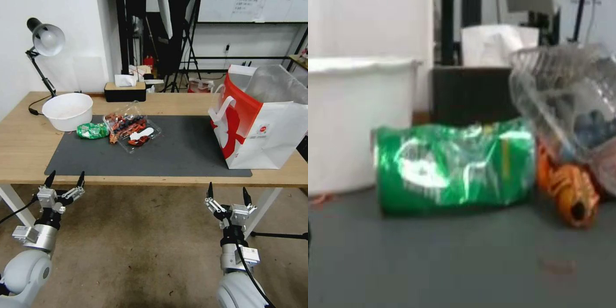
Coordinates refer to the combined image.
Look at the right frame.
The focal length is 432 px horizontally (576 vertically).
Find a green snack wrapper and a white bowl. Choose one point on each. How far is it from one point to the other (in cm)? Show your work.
Green snack wrapper: at (450, 166), depth ≈ 34.9 cm
White bowl: at (309, 119), depth ≈ 36.9 cm
Gap in the image plane ≈ 12.5 cm
Depth gap = 36.9 − 34.9 = 2.0 cm
Total distance = √(gap in the image plane² + depth gap²) = √(12.5² + 2.0²) = 12.7 cm
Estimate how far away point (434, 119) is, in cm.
66.2
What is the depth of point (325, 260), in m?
0.286
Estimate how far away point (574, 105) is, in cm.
45.0
